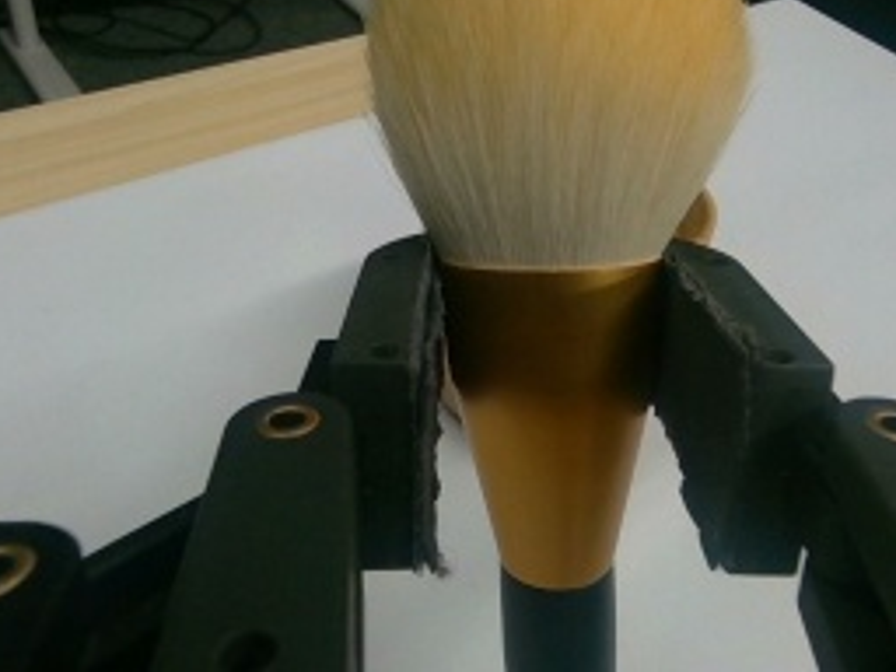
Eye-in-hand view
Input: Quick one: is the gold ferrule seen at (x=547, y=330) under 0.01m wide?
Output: Nope.
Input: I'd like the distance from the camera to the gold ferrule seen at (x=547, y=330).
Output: About 8.6cm.
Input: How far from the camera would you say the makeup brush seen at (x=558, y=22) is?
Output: About 7.5cm.
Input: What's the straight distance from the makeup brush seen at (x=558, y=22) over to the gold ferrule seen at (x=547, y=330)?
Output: About 3.3cm.
